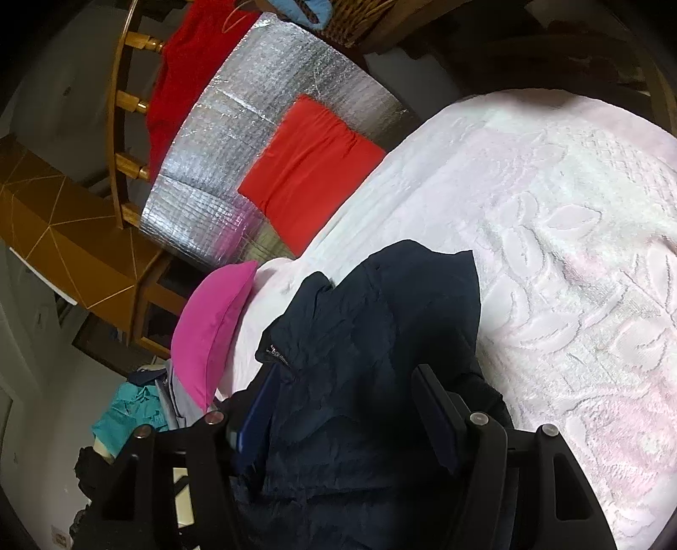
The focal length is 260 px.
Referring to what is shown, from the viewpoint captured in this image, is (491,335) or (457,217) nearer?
(491,335)

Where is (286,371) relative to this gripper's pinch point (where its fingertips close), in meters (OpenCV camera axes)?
(-0.086, 0.074, 0.243)

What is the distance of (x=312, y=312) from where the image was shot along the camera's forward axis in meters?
0.371

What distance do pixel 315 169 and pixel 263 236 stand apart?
1.396 ft

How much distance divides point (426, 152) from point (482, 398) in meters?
0.437

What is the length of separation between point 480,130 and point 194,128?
34.15 inches

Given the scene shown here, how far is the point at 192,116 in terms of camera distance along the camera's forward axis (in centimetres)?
61.5

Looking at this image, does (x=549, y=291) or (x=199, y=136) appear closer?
(x=549, y=291)

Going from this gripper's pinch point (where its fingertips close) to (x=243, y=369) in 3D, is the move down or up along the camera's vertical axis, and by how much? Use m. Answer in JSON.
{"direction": "down", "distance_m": 0.148}

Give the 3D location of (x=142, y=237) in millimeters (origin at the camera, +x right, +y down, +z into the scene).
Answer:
(-935, -282, 926)

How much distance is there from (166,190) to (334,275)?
82.1cm

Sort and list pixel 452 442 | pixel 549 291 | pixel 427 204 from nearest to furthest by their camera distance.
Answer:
pixel 452 442 → pixel 549 291 → pixel 427 204

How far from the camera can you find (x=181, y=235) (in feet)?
2.990

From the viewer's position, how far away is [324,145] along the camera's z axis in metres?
0.646

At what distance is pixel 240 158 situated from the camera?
0.771m

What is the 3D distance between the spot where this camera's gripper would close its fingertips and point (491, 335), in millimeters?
138

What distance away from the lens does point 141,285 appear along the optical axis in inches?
31.48

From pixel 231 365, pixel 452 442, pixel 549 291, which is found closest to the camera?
pixel 452 442

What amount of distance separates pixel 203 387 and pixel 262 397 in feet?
1.938

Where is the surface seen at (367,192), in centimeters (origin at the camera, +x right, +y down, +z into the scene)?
(5.2, -22.8, 53.0)

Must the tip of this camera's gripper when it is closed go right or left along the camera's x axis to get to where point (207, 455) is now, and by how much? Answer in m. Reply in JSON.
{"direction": "left", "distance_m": 0.039}

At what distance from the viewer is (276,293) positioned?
0.620m

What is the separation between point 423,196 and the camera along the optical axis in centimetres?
35.0

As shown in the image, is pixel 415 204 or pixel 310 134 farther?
pixel 310 134

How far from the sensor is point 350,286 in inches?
12.89

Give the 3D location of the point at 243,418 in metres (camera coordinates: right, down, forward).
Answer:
(-0.033, 0.040, 0.075)

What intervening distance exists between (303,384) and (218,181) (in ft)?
2.723
